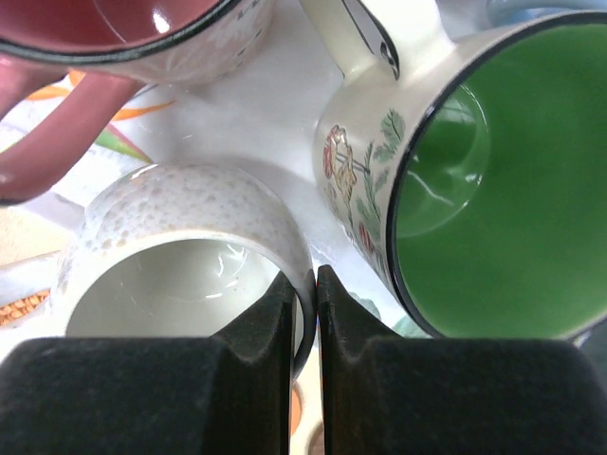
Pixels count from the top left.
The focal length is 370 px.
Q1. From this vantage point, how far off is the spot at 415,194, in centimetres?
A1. about 21.0 centimetres

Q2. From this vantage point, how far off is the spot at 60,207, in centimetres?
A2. about 18.7 centimetres

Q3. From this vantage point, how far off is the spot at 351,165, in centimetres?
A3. about 12.7 centimetres

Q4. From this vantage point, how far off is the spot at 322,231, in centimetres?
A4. about 21.6 centimetres

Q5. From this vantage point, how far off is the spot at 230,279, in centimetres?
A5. about 19.8 centimetres

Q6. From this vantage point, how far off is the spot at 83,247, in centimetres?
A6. about 10.8 centimetres

